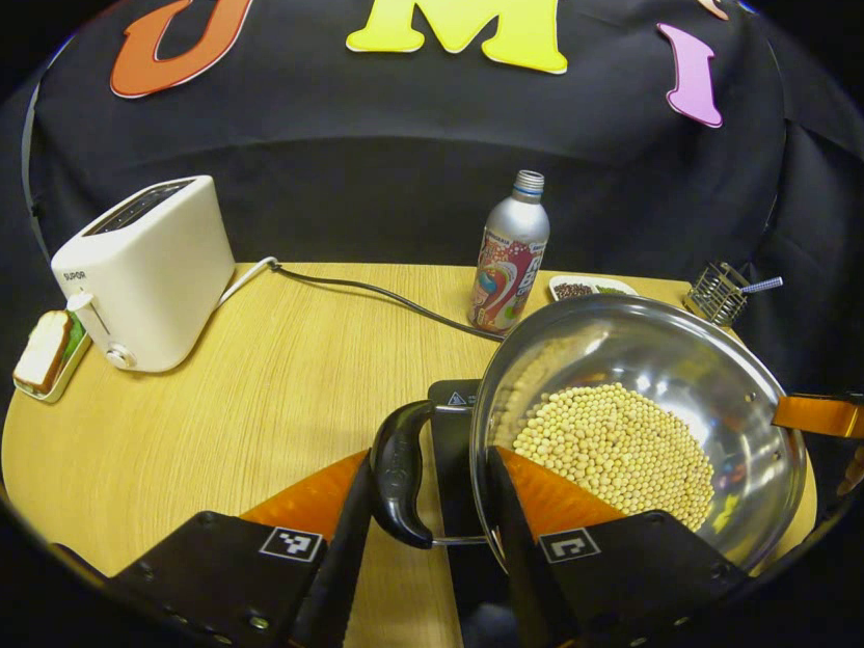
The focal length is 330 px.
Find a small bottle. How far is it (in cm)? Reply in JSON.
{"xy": [515, 235], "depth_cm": 27.0}
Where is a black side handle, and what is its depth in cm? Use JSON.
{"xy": [396, 453], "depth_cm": 12.6}
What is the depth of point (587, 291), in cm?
43.9
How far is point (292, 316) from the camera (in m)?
0.333
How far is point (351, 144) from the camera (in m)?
0.420
